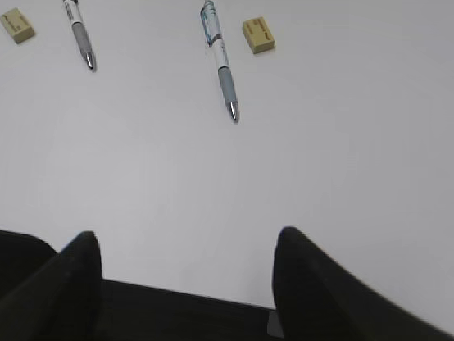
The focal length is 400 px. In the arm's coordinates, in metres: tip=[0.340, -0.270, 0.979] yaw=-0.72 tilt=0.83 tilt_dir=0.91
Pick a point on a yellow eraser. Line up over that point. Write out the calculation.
Yellow eraser: pixel (260, 38)
Going straight down, the gripper lands at: (204, 312)
Gap right in the picture ≈ 0.060 m
Gap up in the picture ≈ 0.242 m
Picture right, in the arm's axes = (cos(yaw), sin(yaw)) = (cos(-0.72), sin(-0.72)) = (0.752, -0.659)
Picture up, in the arm's axes = (-sin(yaw), cos(yaw)) = (0.659, 0.752)
Move = gap right × picture right + gap up × picture up = 0.060 × (0.752, -0.659) + 0.242 × (0.659, 0.752) = (0.205, 0.142) m
Goal = tip + move = (0.340, -0.270) + (0.205, 0.142) = (0.545, -0.128) m
Distance to move = √(0.205² + 0.142²) = 0.249 m
Lined up already (within 0.02 m)? 0.249 ≥ 0.02, so no
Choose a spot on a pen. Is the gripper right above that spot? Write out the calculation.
Pen: pixel (209, 15)
Going straight down, the gripper lands at: (204, 312)
Gap right in the picture ≈ 0.013 m
Gap up in the picture ≈ 0.276 m
Picture right, in the arm's axes = (cos(yaw), sin(yaw)) = (cos(-0.72), sin(-0.72)) = (0.752, -0.659)
Picture up, in the arm's axes = (-sin(yaw), cos(yaw)) = (0.659, 0.752)
Move = gap right × picture right + gap up × picture up = 0.013 × (0.752, -0.659) + 0.276 × (0.659, 0.752) = (0.192, 0.199) m
Goal = tip + move = (0.340, -0.270) + (0.192, 0.199) = (0.532, -0.071) m
Distance to move = √(0.192² + 0.199²) = 0.277 m
Lined up (within 0.02 m)? 0.277 ≥ 0.02, so no
